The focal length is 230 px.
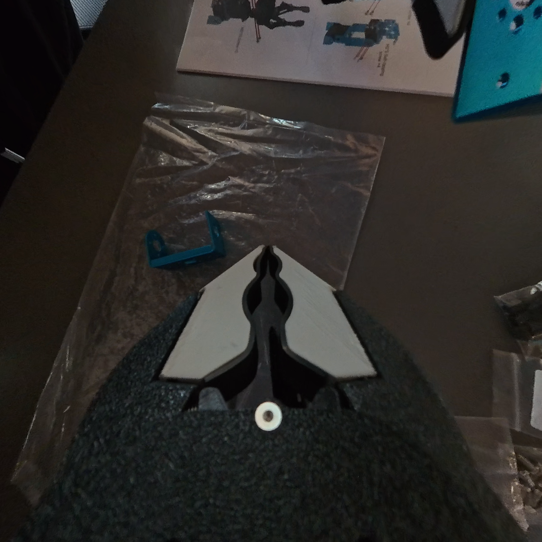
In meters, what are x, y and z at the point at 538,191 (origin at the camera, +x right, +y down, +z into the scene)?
(0.169, -0.050, 0.144)

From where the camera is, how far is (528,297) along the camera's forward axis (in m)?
0.136

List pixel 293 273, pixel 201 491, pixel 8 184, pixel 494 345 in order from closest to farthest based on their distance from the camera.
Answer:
1. pixel 201 491
2. pixel 293 273
3. pixel 494 345
4. pixel 8 184

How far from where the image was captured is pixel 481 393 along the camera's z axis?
13.4cm

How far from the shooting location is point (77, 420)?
0.157 metres

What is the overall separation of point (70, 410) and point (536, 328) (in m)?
0.302

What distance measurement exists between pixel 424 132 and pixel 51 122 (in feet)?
0.955

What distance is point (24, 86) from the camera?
20.4 cm

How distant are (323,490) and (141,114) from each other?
0.798ft

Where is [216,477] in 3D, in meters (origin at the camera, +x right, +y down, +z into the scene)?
(-0.010, 0.039, 0.043)

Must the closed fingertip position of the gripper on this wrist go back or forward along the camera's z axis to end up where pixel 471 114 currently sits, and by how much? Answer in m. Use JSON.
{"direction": "back", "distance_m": 0.090}

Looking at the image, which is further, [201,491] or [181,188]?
[181,188]

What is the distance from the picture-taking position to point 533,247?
0.140 meters

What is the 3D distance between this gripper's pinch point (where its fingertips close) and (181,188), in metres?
0.083

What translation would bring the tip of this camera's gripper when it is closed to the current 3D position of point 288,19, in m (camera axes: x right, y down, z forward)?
(0.015, -0.180, 0.024)

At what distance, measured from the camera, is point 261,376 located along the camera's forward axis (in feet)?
0.485

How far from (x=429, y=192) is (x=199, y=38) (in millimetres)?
213

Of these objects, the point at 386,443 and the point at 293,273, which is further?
the point at 293,273

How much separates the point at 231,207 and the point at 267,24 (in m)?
0.149

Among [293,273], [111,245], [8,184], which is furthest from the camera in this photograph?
[8,184]

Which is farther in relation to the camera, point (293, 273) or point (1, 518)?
point (1, 518)

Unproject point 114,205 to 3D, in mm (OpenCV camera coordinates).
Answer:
(-120, -50, 174)

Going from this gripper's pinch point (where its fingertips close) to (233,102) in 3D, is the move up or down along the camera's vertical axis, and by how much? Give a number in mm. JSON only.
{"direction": "up", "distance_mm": 114}

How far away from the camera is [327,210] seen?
0.514 feet

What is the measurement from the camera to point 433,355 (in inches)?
5.48

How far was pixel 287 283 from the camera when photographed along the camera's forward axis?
100 mm

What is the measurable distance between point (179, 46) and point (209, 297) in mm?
219
